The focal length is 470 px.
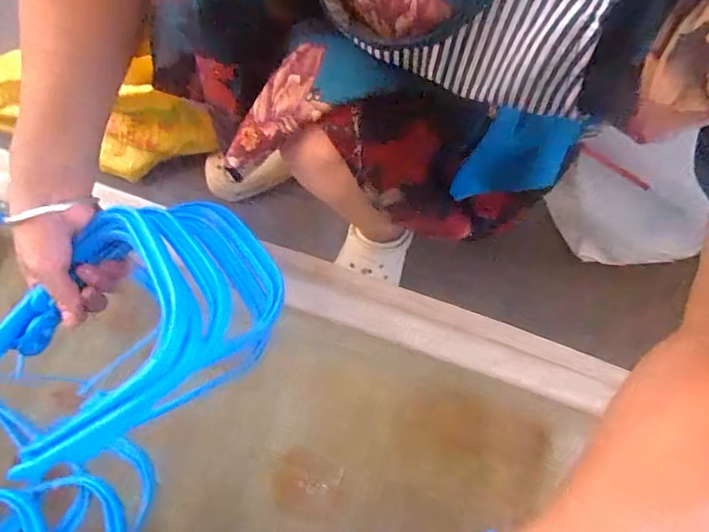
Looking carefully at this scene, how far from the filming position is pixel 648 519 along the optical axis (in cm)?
25.4

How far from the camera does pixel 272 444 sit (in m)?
0.638

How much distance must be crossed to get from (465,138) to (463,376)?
1.389ft

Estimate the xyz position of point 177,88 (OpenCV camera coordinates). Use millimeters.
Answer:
(-142, -142, 367)

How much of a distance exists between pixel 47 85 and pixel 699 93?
396mm

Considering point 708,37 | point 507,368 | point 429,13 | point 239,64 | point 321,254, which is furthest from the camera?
point 321,254

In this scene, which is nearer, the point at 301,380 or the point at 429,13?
the point at 429,13

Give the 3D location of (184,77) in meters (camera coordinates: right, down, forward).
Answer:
(-0.135, -0.149, 0.363)

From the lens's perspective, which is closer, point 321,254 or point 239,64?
point 239,64

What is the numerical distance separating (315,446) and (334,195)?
1.353 feet

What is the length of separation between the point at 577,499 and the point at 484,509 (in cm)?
38.9

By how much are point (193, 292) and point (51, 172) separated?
0.501 ft

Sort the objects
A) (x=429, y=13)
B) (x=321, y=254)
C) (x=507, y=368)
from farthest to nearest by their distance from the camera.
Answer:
1. (x=321, y=254)
2. (x=507, y=368)
3. (x=429, y=13)

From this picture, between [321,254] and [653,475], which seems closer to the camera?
[653,475]

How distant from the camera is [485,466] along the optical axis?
65.0cm

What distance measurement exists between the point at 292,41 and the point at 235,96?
60mm

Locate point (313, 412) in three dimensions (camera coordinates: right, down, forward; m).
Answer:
(-0.059, 0.209, 0.670)

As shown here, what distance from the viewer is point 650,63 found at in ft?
0.564

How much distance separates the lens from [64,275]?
14.93 inches

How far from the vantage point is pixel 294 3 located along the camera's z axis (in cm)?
35.9

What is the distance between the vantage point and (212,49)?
13.64 inches

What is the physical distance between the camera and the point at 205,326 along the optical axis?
34.7cm

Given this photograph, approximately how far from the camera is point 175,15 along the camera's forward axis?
34.5 centimetres
